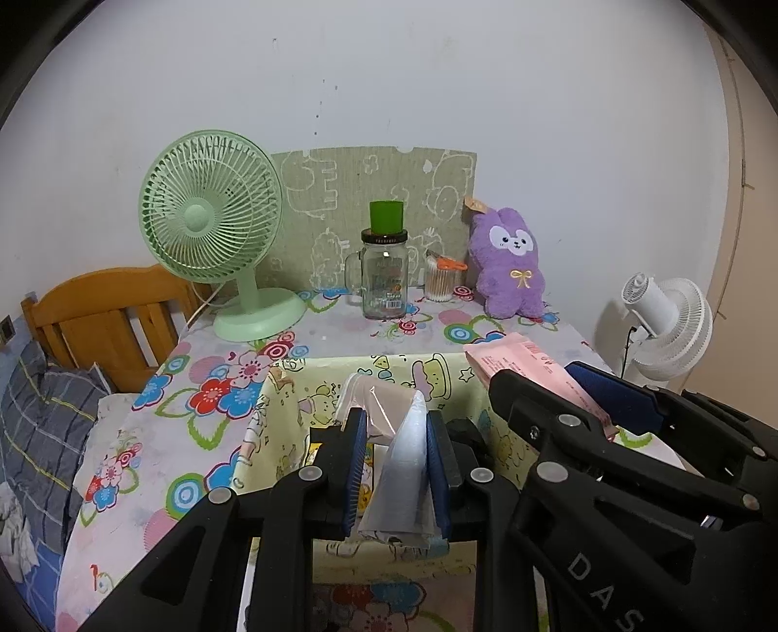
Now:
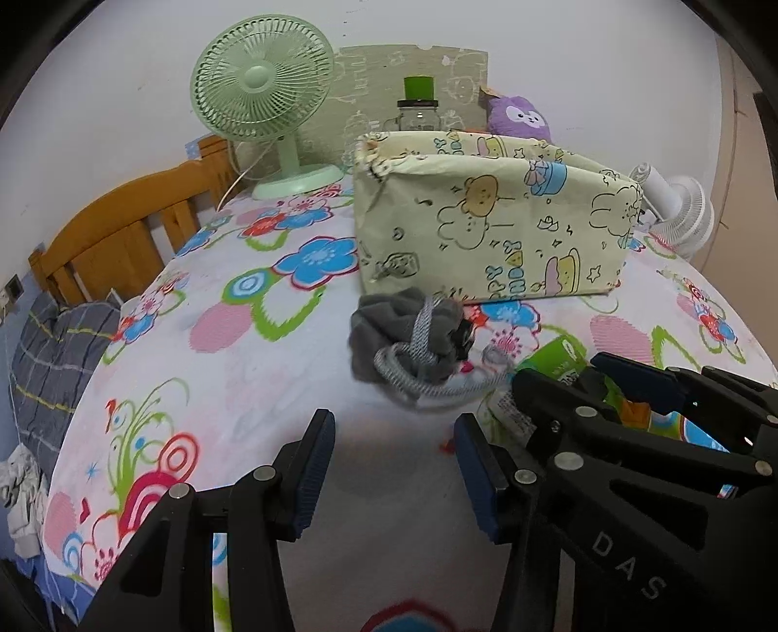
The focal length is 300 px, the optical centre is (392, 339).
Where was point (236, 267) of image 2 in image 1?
[178, 463]
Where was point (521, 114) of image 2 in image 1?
[506, 238]
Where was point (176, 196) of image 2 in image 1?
[148, 297]
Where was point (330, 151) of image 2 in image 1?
[299, 272]
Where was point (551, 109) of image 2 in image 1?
[544, 218]
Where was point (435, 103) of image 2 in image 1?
[404, 237]
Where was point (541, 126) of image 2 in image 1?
[529, 251]
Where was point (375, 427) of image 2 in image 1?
out of view
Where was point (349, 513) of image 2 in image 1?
out of view
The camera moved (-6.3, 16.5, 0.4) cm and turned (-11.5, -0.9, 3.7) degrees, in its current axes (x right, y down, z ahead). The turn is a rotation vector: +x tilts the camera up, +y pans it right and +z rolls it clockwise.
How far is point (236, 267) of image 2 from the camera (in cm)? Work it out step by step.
In image 1: (178, 463)
Lens distortion: too large to triangulate
Depth ≈ 26.0 cm
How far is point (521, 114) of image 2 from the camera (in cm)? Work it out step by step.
In image 1: (506, 238)
Lens distortion: too large to triangulate
Depth ≈ 43.3 cm
